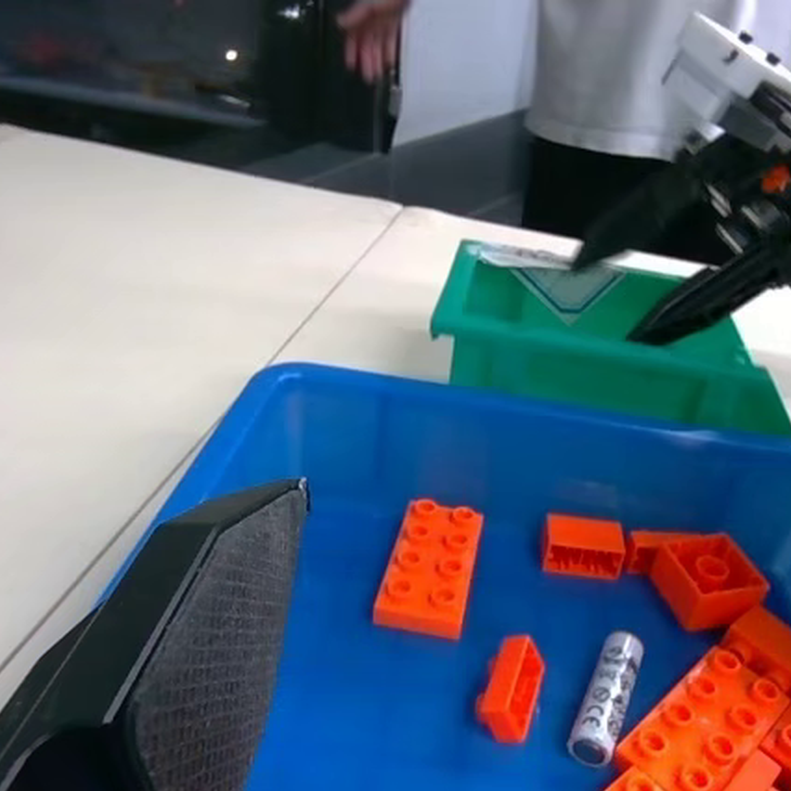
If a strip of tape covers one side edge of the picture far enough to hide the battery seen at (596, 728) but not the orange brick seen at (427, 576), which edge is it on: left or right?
right
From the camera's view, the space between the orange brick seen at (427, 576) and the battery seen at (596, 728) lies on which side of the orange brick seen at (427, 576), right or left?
right
